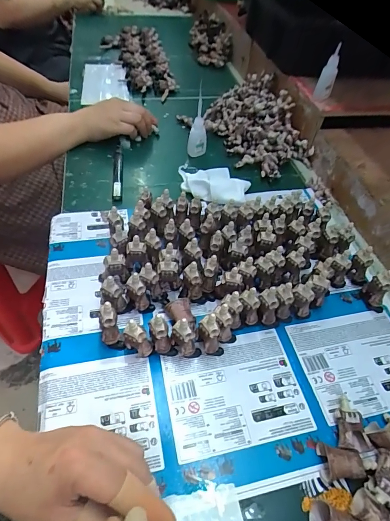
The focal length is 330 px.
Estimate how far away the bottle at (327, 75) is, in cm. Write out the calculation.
Edges: (340, 42), (318, 101)
True span parallel to the image plane ≈ 10.6 cm
Apparent span = √((340 − 318)² + (101 − 42)²) = 63 px
Distance from the camera = focal length × true span / apparent span = 330 × 10.6 / 63 = 55.5 cm
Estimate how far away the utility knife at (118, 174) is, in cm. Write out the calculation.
Edges: (118, 145), (116, 202)
True span parallel to the image plane ≈ 9.4 cm
Apparent span = √((118 − 116)² + (202 − 145)²) = 57 px
Distance from the camera = focal length × true span / apparent span = 330 × 9.4 / 57 = 54.4 cm
